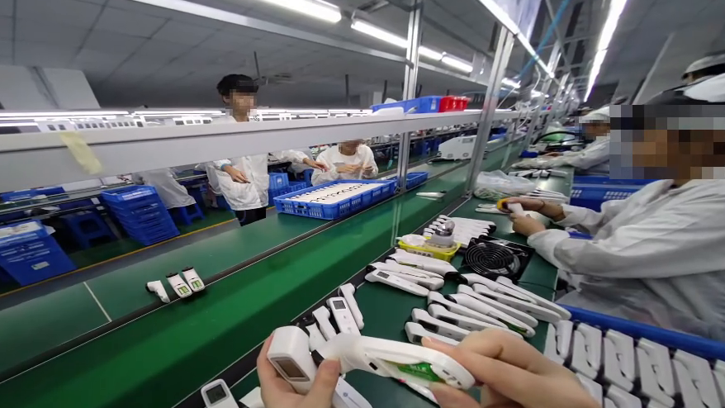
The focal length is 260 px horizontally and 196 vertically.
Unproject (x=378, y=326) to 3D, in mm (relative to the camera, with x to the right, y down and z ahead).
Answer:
(35, 324, 497)

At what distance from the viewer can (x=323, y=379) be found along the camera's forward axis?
0.19 metres

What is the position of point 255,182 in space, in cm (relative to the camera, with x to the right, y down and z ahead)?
(-75.0, -21.7, 177.0)

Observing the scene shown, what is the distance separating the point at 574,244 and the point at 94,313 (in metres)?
1.25

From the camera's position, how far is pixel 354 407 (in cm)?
31.1

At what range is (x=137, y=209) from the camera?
2.33 meters

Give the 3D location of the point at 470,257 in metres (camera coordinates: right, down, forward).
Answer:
(0.269, 0.186, 0.740)

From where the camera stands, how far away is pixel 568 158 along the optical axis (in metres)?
2.34

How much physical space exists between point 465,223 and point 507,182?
1.630ft

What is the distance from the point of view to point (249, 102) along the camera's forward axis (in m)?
1.59

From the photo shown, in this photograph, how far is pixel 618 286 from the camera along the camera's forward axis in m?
0.82

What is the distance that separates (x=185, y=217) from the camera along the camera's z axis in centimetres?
291.5

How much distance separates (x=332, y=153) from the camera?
1.76 metres

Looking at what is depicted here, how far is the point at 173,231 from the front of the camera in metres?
2.56

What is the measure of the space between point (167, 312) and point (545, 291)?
928mm
